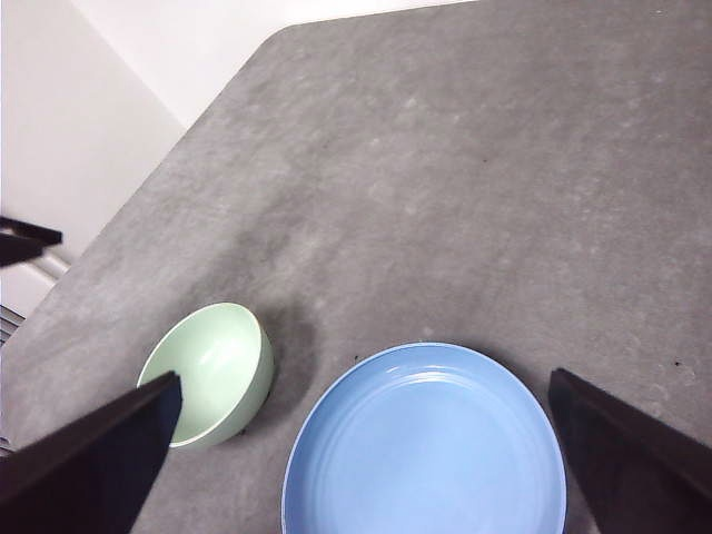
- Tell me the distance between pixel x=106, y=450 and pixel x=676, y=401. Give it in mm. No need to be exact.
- approximately 340 mm
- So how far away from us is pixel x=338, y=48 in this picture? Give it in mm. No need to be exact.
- approximately 818 mm
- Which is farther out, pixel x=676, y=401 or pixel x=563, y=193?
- pixel x=563, y=193
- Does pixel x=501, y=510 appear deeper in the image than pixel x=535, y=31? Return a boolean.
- false
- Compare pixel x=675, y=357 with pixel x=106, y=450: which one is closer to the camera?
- pixel x=106, y=450
